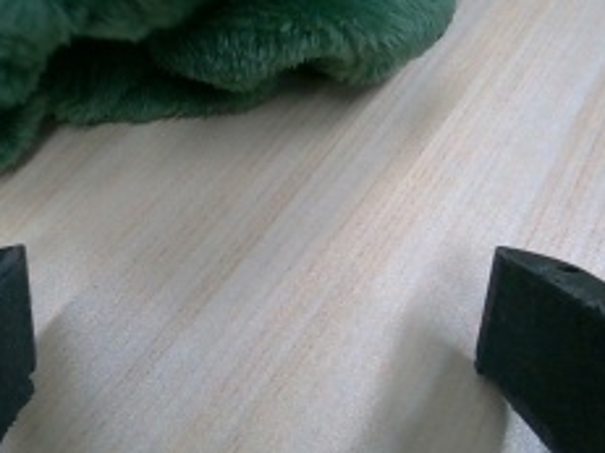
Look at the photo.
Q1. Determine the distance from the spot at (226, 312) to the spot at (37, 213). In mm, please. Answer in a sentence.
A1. It comes to 44 millimeters.

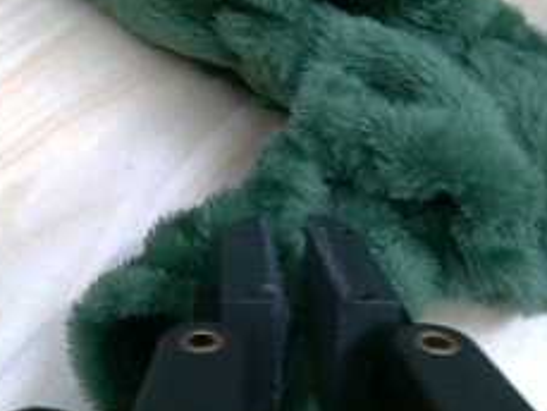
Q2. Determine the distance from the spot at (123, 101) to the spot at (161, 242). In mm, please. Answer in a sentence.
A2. It comes to 66 millimeters.

